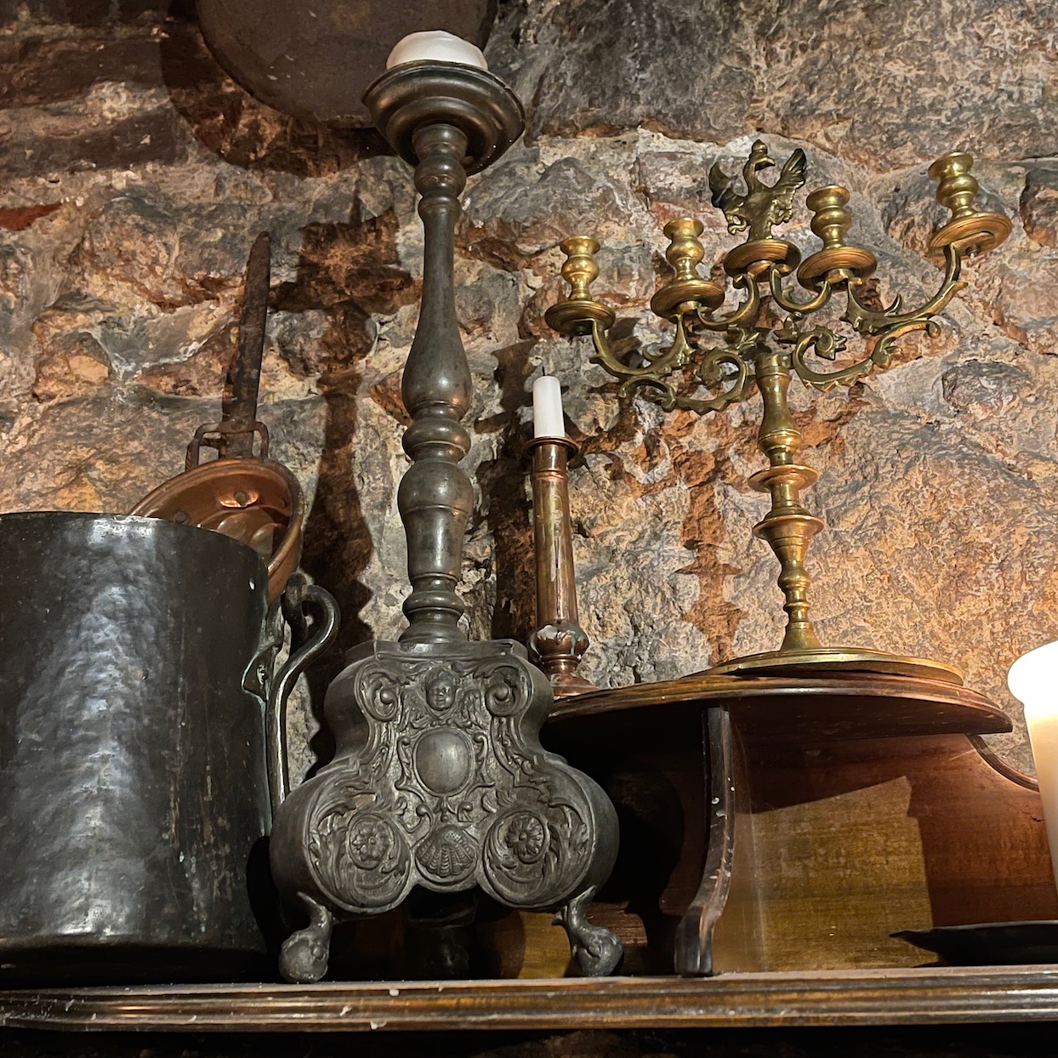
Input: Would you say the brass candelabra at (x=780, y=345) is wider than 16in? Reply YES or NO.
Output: NO
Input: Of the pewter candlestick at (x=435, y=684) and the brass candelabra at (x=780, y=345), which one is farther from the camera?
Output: the brass candelabra
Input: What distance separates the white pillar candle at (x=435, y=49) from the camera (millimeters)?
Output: 1344mm
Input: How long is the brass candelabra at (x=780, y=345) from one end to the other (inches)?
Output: 15.2in
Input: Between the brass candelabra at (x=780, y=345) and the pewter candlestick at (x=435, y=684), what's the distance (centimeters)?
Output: 42.4cm
